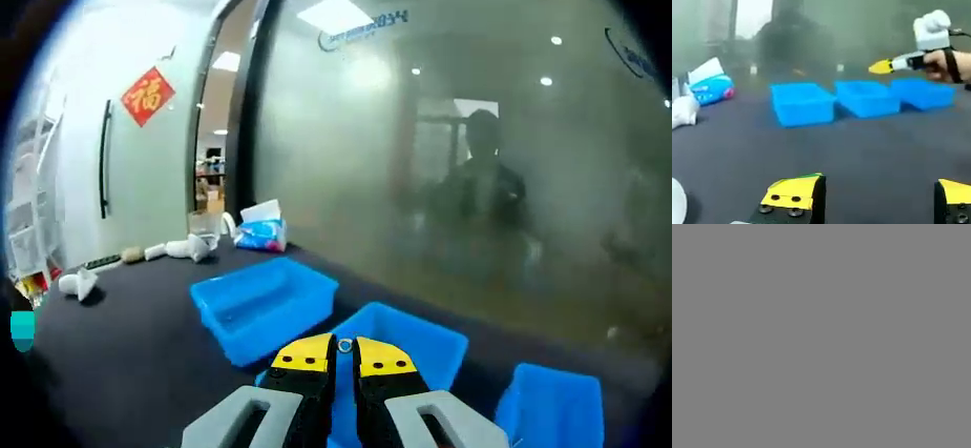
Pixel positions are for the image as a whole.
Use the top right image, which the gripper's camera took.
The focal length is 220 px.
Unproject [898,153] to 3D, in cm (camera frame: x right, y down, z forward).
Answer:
(11.6, 6.6, 31.5)

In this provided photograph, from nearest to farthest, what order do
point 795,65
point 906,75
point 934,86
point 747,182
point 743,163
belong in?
point 747,182 → point 743,163 → point 934,86 → point 795,65 → point 906,75

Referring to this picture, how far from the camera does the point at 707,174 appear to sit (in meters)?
0.262

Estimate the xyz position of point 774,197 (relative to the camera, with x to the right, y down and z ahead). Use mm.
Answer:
(-24, 40, 96)

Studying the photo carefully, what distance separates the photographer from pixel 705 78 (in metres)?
0.532

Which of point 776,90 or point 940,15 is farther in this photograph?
point 776,90

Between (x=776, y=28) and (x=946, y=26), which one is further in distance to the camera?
(x=776, y=28)

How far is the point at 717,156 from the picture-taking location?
1.011ft

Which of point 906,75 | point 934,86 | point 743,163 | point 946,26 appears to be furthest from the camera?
point 906,75

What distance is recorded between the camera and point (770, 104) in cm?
56.9

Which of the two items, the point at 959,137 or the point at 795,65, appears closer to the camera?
the point at 959,137

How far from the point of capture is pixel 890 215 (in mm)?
196

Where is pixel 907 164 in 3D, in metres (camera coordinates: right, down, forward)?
(0.119, 0.077, 0.286)

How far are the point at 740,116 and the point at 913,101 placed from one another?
0.442 metres

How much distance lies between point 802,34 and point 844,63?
18.1 centimetres

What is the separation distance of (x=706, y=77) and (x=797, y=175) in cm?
42.3

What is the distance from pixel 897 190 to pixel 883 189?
17mm

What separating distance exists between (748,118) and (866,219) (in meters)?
0.356

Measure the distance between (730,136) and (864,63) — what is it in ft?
1.783

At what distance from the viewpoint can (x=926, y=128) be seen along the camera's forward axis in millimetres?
403

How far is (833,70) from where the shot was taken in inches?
28.87

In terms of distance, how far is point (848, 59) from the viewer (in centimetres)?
73.6

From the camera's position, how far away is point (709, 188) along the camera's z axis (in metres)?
0.234
